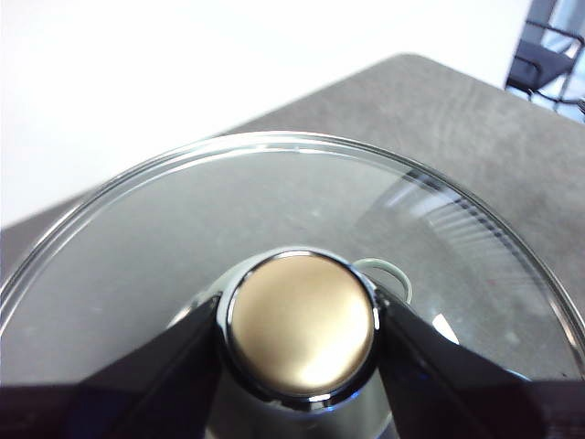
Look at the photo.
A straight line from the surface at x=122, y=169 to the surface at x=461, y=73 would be 0.73 m long.
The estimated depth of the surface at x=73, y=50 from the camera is 0.54 m.
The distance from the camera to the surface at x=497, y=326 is 0.49 m.
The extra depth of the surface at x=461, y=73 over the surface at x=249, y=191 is 0.34 m.
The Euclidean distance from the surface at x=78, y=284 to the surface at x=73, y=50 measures 0.30 m.
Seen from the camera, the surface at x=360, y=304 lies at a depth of 0.11 m.
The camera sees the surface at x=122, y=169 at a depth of 0.70 m.
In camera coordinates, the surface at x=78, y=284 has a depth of 0.52 m.
